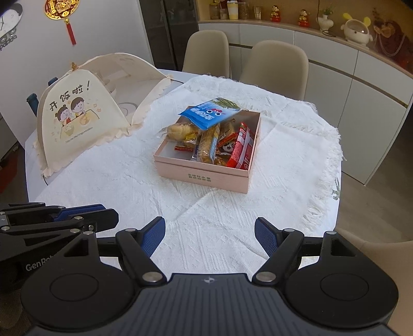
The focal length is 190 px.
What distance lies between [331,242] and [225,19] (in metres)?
1.73

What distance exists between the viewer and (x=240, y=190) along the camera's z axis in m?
0.37

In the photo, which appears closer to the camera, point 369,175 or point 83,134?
point 83,134

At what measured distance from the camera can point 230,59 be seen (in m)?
1.32

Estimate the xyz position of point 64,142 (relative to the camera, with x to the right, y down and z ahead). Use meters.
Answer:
(-0.493, -0.112, 0.511)

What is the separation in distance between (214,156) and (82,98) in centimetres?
49.3

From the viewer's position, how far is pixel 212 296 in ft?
0.16

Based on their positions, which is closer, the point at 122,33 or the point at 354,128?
the point at 354,128

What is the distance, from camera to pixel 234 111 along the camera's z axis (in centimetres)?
41.5

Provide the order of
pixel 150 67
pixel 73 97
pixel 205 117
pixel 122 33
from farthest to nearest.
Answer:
1. pixel 122 33
2. pixel 150 67
3. pixel 73 97
4. pixel 205 117

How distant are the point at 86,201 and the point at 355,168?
5.391ft

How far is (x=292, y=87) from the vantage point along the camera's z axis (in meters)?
0.87

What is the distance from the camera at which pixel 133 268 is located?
0.199ft

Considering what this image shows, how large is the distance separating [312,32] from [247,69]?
0.51 metres

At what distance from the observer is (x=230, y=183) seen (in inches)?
14.49

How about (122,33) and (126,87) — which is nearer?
(126,87)

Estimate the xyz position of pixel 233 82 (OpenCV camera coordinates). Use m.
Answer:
(0.097, -0.367, 0.689)

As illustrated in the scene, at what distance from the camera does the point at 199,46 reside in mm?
1260

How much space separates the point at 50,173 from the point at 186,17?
1626 mm

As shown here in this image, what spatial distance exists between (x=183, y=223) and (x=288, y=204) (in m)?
0.20

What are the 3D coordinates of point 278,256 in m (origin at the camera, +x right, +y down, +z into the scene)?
(0.028, 0.032, 0.069)

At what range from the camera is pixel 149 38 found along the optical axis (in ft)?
5.58

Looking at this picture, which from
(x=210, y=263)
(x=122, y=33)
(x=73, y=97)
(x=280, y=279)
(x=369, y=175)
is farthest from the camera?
(x=122, y=33)
